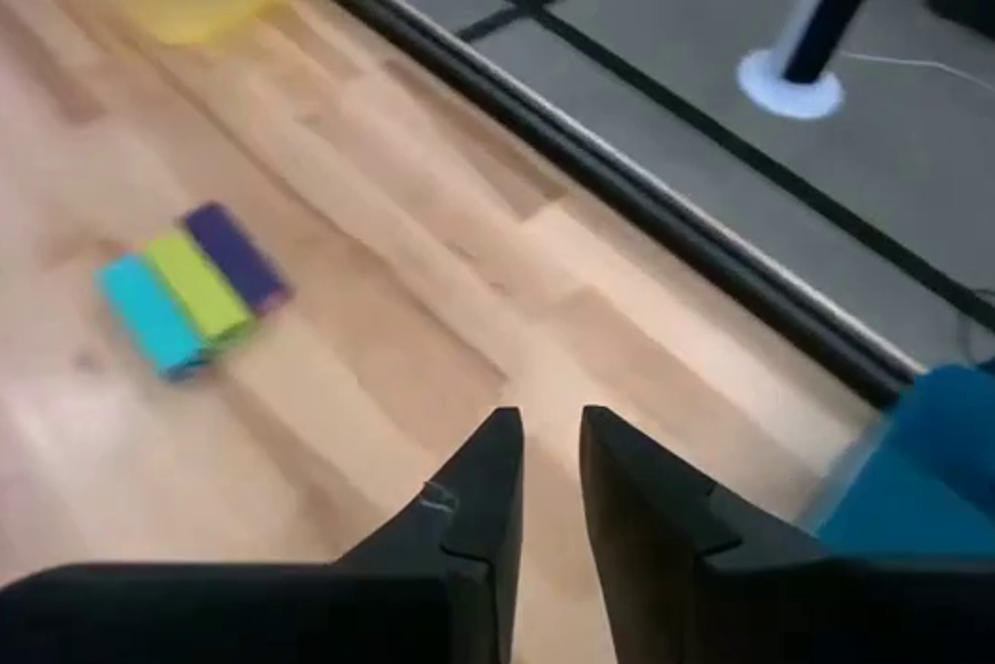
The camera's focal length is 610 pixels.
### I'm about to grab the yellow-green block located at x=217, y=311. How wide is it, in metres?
0.023 m

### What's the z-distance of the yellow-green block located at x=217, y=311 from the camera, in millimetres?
309 mm

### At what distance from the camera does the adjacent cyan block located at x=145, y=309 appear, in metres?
0.307 m

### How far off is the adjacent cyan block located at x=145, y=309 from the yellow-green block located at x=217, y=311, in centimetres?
3.6 cm

